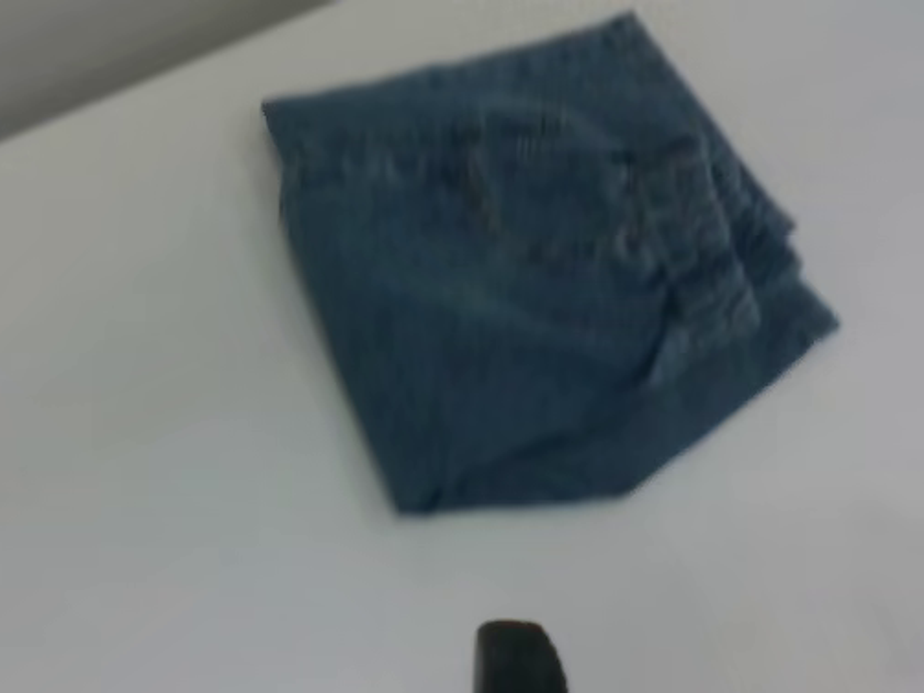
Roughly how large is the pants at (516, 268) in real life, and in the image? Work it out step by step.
Real size ≈ 26.9 cm
Edge pixels: (328, 344), (751, 175)
Apparent size = √((751 − 328)² + (344 − 175)²) = 456 px
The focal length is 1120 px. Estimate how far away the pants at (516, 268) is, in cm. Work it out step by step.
Depth = focal length × real size / apparent size = 1120 × 26.9 / 456 = 66.1 cm
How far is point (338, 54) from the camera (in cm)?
71.8
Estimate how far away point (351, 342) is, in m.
0.62
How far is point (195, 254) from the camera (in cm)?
65.9
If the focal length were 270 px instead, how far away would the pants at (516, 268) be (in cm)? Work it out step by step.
Depth = focal length × real size / apparent size = 270 × 26.9 / 456 = 15.9 cm
